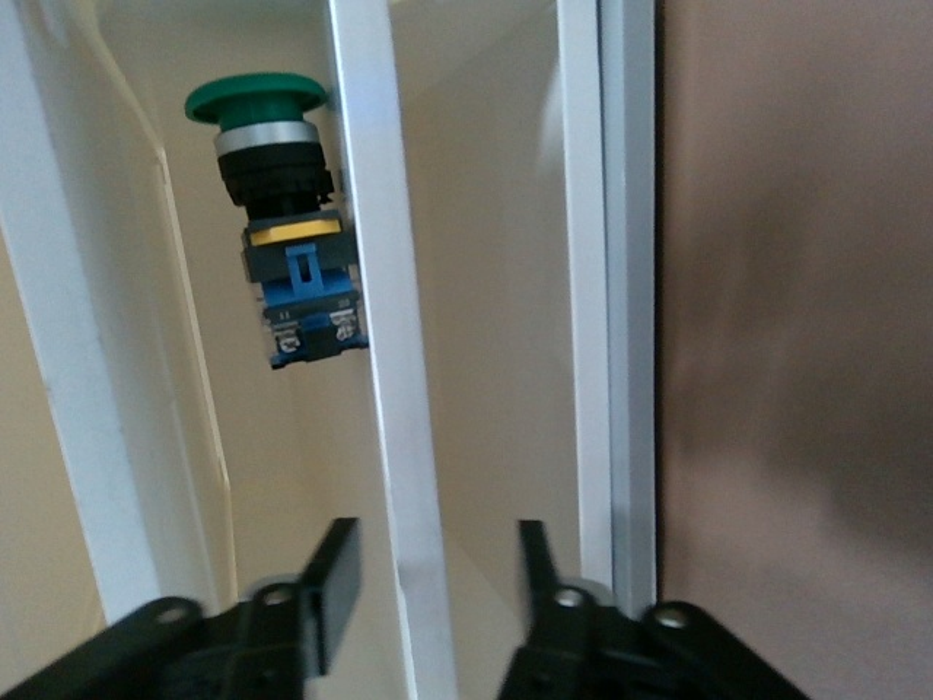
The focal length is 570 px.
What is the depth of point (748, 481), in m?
0.154
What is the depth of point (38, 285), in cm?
11.1
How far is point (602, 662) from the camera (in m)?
0.104
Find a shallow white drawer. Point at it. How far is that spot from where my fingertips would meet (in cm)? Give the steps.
Where the fingertips would meet: pixel (435, 570), depth ~ 16.4 cm
Shallow white drawer: pixel (384, 366), depth ~ 12.7 cm
Forward = object depth - fingertip depth = 12.7 - 16.4 = -3.7 cm
Right of the fingertips ~ -0.9 cm
Down from the fingertips ~ -6.0 cm
Distance = sqrt(forward**2 + right**2 + down**2) = sqrt((-3.7)**2 + (-0.9)**2 + (-6.0)**2) = 7.1 cm
